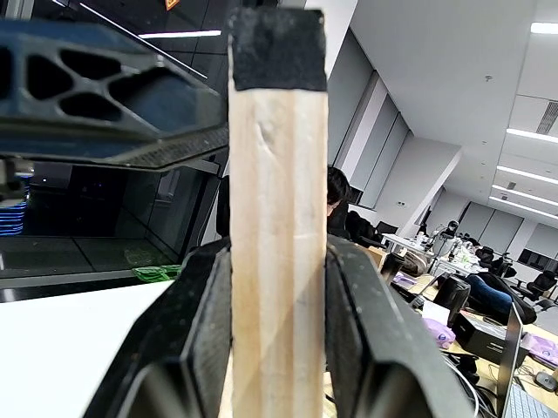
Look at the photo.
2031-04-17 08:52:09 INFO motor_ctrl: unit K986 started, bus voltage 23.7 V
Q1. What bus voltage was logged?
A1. 23.7 V

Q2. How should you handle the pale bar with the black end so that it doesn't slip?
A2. Keep a firm, even grip on both sides

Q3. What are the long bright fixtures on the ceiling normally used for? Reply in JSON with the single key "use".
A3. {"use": "lighting the room"}

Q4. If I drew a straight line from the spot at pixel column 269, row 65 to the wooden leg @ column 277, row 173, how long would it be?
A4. The 3D distance between the spot at pixel column 269, row 65 and the wooden leg @ column 277, row 173 comes to 3 cm.

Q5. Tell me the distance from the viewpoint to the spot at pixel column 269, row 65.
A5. The camera is separated from the spot at pixel column 269, row 65 by 7 cm.

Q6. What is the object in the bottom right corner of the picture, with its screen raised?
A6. An open laptop

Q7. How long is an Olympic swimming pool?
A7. An Olympic swimming pool is 50 metres long.

